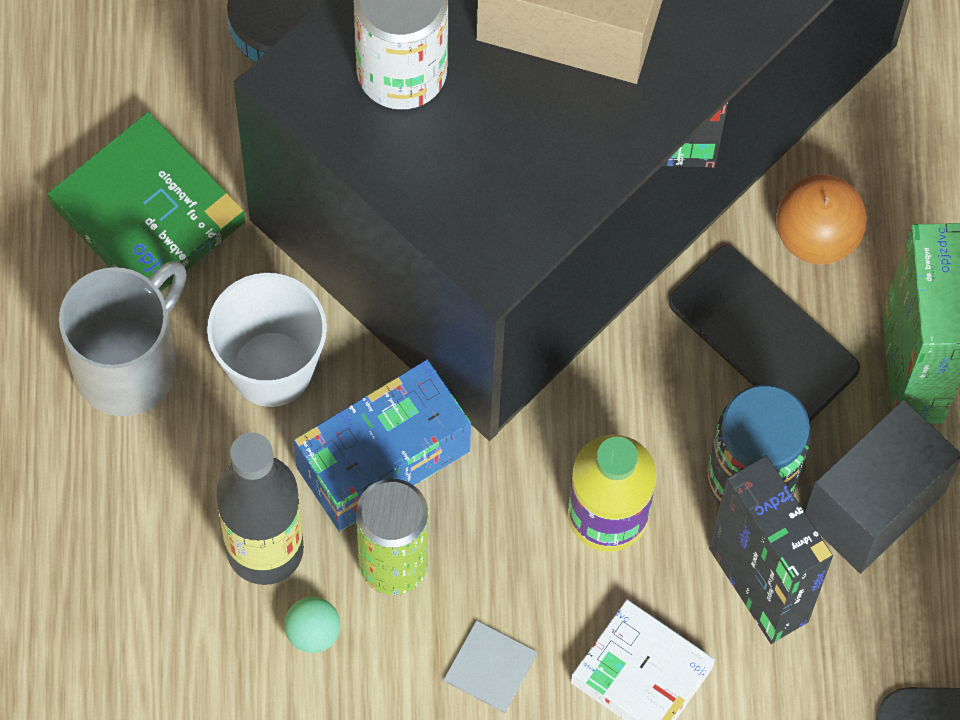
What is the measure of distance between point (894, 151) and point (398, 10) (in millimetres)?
559

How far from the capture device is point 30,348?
2.816 meters

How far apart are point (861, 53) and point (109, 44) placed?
61.0 cm

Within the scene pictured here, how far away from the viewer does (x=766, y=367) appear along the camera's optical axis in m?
2.811

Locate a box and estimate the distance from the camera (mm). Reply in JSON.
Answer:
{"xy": [882, 486], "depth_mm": 2688}

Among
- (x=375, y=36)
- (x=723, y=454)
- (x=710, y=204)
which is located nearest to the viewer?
(x=375, y=36)

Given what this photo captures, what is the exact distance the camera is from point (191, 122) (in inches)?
113.57

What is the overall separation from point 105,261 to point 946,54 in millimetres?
702

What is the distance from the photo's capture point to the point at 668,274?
2.846 metres

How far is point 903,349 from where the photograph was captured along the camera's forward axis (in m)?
2.732

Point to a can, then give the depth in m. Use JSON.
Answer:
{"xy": [401, 50], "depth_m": 2.501}

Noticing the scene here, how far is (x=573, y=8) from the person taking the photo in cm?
253.7

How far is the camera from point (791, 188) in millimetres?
2820

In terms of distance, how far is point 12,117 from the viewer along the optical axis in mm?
2884

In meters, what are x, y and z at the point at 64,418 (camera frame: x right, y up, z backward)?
(-0.325, -0.046, -2.797)

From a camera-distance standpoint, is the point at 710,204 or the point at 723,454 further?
the point at 710,204

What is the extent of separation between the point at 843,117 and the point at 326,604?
1.933ft

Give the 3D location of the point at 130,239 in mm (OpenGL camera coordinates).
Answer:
(-275, 95, -2821)

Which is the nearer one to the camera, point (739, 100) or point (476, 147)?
point (476, 147)
